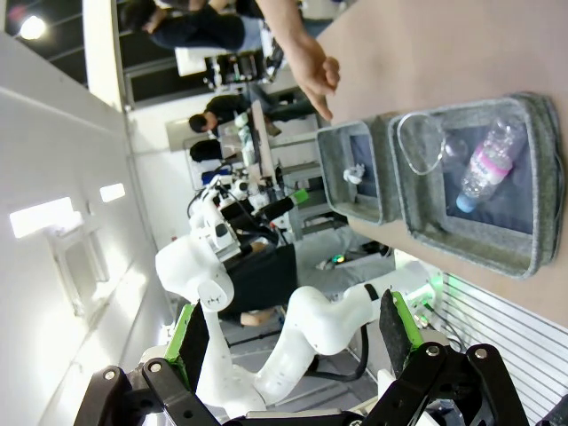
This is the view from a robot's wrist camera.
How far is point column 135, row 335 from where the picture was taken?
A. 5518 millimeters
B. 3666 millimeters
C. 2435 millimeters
B
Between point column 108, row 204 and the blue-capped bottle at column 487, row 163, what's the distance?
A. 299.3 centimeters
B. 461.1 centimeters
B
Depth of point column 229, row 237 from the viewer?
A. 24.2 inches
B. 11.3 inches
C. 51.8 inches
A
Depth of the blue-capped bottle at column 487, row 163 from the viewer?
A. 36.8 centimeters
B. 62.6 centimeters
A
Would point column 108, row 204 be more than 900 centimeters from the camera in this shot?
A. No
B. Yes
A
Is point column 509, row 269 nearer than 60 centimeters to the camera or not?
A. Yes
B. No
A
